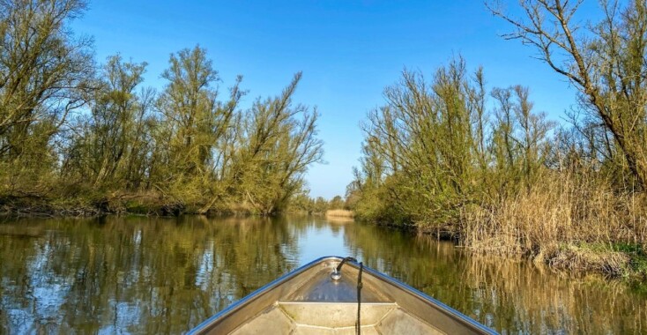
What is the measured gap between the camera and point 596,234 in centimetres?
1052

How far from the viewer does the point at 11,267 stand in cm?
709

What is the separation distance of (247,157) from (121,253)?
2156 centimetres

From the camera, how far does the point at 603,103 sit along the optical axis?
35.2 feet

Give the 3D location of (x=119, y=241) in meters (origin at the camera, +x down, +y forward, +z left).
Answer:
(2.03, 11.84, 5.63)

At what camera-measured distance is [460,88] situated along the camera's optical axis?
56.6 feet

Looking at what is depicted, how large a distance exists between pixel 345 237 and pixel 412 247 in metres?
4.38

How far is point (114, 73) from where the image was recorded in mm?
24547

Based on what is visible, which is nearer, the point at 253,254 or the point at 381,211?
the point at 253,254

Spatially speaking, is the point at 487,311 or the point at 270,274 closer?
the point at 487,311

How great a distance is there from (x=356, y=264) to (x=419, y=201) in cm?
1558

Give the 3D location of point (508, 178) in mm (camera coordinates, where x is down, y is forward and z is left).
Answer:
(444, 17312, -7447)

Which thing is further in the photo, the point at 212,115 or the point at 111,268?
the point at 212,115

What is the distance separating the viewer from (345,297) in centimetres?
356

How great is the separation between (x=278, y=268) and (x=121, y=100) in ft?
65.9

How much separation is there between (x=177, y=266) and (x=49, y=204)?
46.0 feet

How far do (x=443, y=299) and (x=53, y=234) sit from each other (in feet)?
37.1

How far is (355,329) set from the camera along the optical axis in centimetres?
353

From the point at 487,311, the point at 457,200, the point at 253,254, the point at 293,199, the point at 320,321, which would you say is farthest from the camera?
the point at 293,199

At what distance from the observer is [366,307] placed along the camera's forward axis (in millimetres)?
3555

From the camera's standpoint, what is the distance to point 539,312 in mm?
5941

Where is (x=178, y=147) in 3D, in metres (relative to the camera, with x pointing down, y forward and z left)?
(-1.26, 27.23, 9.20)

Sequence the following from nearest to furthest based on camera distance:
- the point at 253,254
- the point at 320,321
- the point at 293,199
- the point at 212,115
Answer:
1. the point at 320,321
2. the point at 253,254
3. the point at 212,115
4. the point at 293,199
